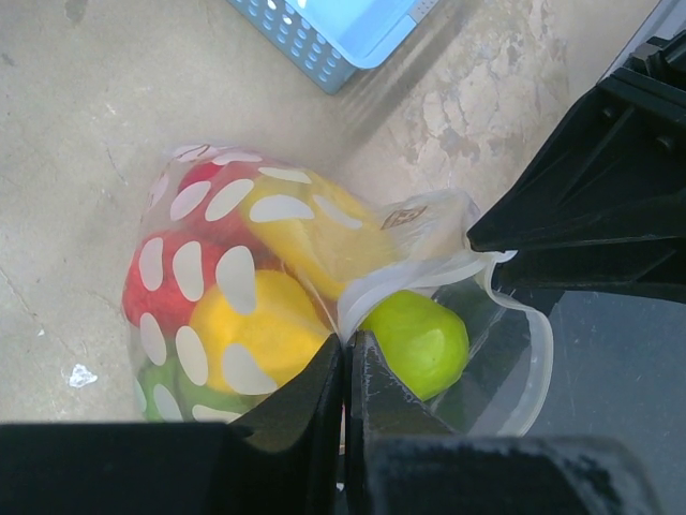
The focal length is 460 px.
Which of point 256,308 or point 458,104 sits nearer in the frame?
point 256,308

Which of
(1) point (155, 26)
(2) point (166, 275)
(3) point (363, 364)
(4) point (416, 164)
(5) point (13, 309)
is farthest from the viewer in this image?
(4) point (416, 164)

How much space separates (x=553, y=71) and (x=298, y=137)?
0.999ft

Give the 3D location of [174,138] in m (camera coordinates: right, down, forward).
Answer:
(-0.134, -0.095, 0.379)

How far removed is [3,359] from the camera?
0.339 meters

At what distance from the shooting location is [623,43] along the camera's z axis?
0.529 m

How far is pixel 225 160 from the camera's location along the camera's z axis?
0.899 ft

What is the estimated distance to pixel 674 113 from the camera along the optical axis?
0.442 feet

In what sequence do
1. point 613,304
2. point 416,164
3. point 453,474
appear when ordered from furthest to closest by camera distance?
point 613,304
point 416,164
point 453,474

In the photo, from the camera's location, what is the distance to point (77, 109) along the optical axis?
1.183 ft

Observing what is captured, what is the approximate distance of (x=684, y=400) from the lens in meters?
0.520

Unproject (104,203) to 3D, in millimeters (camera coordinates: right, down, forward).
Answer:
(-180, -41, 362)

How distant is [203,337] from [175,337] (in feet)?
0.064

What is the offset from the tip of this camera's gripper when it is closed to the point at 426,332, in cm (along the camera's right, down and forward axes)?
(4.4, 1.7, 11.2)

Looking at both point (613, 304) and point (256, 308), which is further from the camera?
point (613, 304)

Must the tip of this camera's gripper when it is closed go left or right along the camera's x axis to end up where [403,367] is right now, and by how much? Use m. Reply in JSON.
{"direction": "right", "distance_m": 0.031}

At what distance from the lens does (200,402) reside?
223 mm

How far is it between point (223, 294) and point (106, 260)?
18.7 centimetres

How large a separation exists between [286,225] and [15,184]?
0.243 m

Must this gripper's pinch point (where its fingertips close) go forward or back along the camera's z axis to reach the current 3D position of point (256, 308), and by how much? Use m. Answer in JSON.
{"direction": "forward", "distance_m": 0.070}

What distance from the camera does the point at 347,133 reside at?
0.421 metres

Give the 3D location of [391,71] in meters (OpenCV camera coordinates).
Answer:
(0.047, -0.177, 0.438)

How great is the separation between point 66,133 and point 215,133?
0.106 m

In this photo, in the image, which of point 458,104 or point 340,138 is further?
point 458,104

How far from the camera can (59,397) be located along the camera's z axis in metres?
0.347

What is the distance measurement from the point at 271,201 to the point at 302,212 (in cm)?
1.9

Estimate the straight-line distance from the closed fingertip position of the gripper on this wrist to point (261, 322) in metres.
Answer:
0.081
